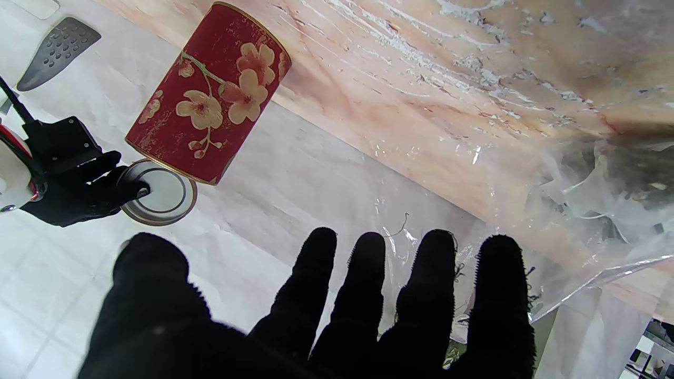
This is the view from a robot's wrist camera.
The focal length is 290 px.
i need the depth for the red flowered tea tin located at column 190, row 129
It's 27.1 cm away.
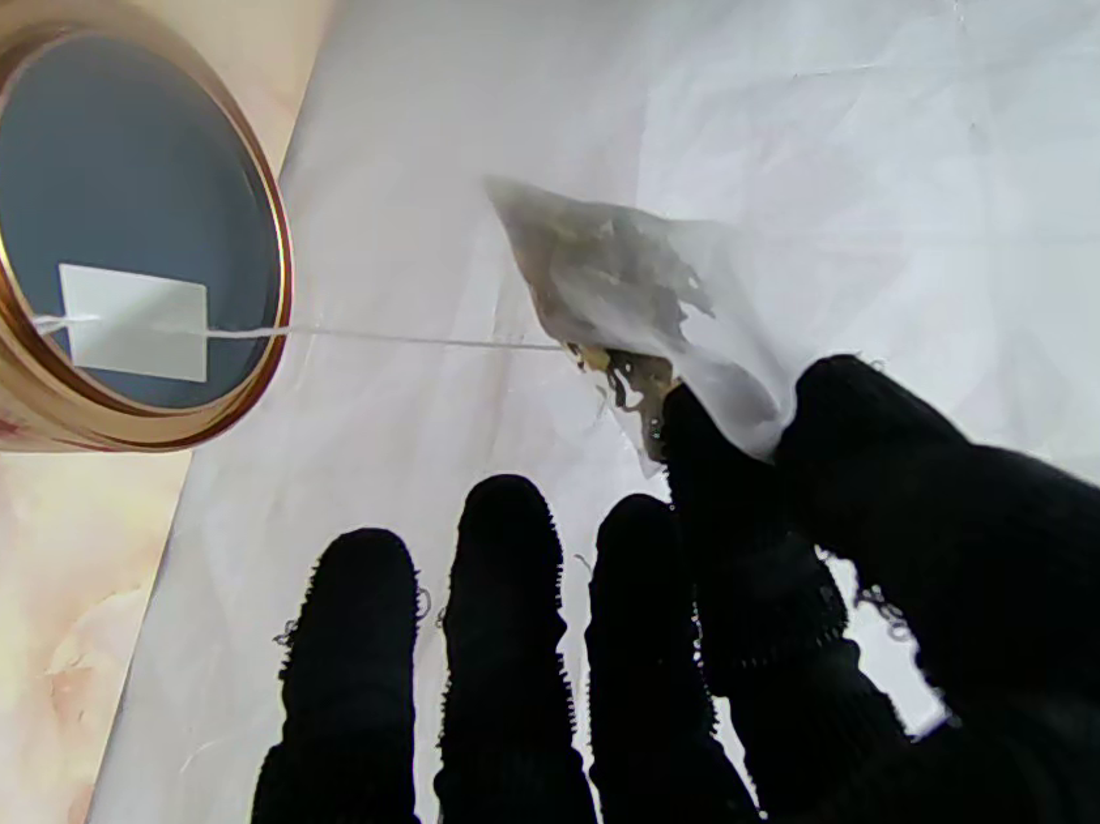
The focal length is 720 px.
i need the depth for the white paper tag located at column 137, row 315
It's 16.1 cm away.
